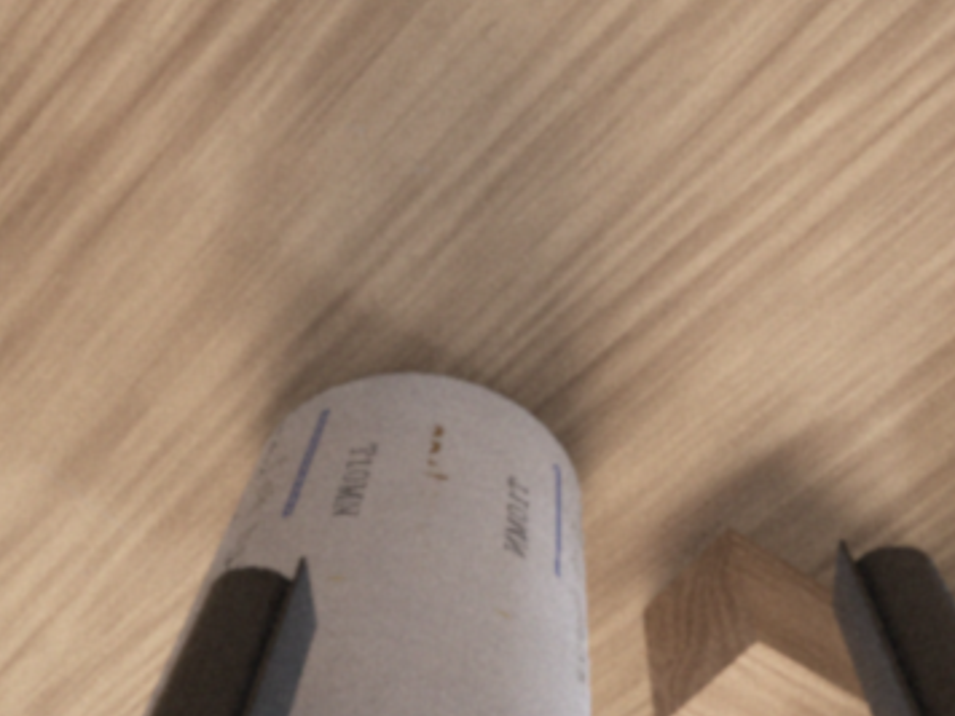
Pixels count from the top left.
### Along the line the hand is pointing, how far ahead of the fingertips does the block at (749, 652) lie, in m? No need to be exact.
0.05 m.

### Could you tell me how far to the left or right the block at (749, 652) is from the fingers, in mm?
Right: 37 mm.

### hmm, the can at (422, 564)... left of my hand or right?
Left.

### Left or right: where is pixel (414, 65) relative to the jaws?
Left.

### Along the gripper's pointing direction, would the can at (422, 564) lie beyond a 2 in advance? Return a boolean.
False

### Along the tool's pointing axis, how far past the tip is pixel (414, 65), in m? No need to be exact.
0.08 m.

